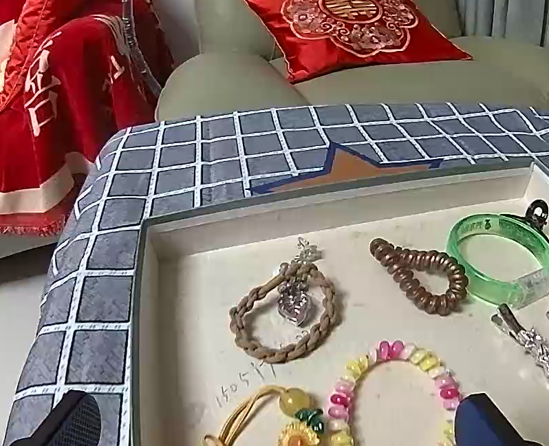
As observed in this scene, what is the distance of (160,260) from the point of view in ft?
0.882

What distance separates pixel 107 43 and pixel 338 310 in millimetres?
745

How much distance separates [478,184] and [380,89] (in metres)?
0.508

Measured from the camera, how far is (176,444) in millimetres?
170

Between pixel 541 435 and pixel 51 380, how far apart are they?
0.847 ft

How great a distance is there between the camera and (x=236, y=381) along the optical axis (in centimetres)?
19.7

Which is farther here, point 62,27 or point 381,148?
point 62,27

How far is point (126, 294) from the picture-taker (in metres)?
0.256

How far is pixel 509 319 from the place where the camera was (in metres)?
0.201

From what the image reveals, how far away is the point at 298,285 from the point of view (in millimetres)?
238

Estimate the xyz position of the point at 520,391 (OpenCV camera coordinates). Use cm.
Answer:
(12.4, 8.1, 17.5)

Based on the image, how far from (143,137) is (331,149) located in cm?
19.1

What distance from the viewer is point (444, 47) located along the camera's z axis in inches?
33.68

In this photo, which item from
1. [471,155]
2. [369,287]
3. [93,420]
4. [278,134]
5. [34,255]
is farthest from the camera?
[34,255]

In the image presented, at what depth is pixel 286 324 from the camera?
0.223 m

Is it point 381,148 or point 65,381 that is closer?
point 65,381

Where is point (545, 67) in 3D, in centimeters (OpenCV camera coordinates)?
(62.5, -38.4, 80.0)

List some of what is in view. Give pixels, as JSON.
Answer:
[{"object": "pink bead bracelet", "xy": [398, 415]}]
